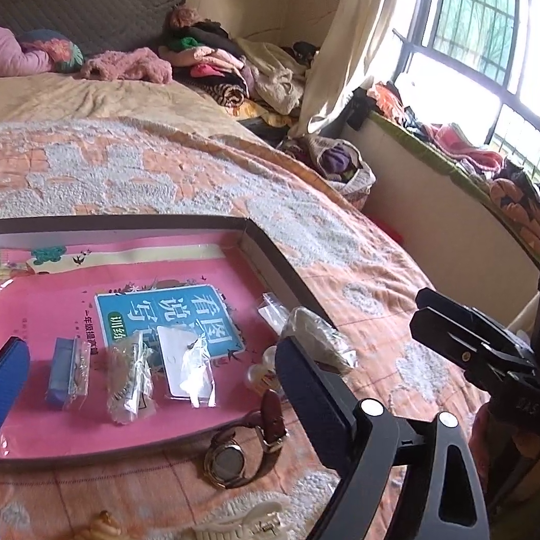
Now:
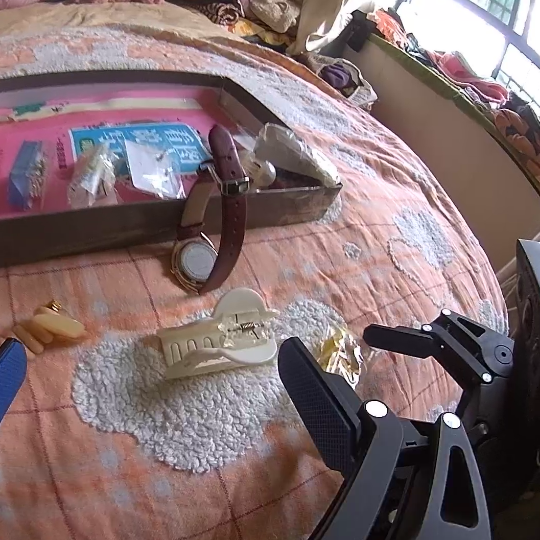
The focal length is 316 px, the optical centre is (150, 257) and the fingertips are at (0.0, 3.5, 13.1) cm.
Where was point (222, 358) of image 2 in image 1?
out of view
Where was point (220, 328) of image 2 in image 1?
[246, 529]
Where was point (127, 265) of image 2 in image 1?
[166, 470]
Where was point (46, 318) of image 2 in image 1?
[106, 534]
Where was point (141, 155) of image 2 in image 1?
[174, 345]
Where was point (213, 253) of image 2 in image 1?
[242, 457]
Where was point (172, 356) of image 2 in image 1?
out of view
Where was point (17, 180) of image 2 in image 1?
[58, 393]
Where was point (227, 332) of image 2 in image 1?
[251, 533]
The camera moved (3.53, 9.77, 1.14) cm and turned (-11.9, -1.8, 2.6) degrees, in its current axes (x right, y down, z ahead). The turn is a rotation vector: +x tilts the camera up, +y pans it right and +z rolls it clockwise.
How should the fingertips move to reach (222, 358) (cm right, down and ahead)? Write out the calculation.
In image 1: out of view, so can't triangulate
Estimated depth: about 13.7 cm
Right of the camera: about 3.3 cm
Down from the camera: about 4.7 cm
From the fingertips = (right, down, depth) - fingertips = (3.3, 4.7, 13.7) - (0.0, 3.5, 13.1) = (3.3, 1.2, 0.6) cm
Between the fingers? maybe
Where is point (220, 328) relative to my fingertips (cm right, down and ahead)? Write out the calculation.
In image 1: (246, 529)
Lens distortion: too large to triangulate
Estimated depth: about 14.4 cm
Right of the camera: about 3.3 cm
Down from the camera: about 3.4 cm
From the fingertips = (right, down, depth) - fingertips = (3.3, 3.4, 14.4) - (0.0, 3.5, 13.1) = (3.3, -0.1, 1.3) cm
Between the fingers? maybe
